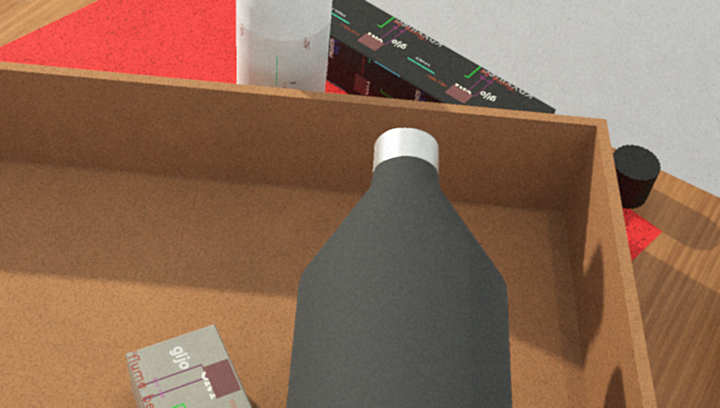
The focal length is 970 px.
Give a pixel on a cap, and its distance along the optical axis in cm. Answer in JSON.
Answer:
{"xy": [635, 174], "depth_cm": 57.1}

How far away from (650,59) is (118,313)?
2.095 feet

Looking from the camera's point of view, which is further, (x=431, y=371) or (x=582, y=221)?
(x=582, y=221)

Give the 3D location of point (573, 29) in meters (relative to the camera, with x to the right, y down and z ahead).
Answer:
(0.215, -0.176, 0.978)

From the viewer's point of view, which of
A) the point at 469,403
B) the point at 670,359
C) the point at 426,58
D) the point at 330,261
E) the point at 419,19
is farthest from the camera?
the point at 419,19

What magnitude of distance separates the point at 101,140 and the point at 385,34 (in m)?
0.189

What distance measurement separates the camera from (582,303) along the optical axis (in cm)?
52.0

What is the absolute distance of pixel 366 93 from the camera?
2.034 feet

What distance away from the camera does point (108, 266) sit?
52.4cm

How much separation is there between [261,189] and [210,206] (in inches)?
1.26

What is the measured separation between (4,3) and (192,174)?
8.24 inches

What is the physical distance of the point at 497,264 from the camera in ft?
1.798

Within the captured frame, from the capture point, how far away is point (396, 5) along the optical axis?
108.8 cm

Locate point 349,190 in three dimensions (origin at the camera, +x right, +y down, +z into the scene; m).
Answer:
(-0.006, -0.008, 0.573)

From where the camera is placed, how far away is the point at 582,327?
0.518 metres

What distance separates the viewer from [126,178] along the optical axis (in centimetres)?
56.6

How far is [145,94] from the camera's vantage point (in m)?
0.522

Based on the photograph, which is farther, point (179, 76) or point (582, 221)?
point (179, 76)
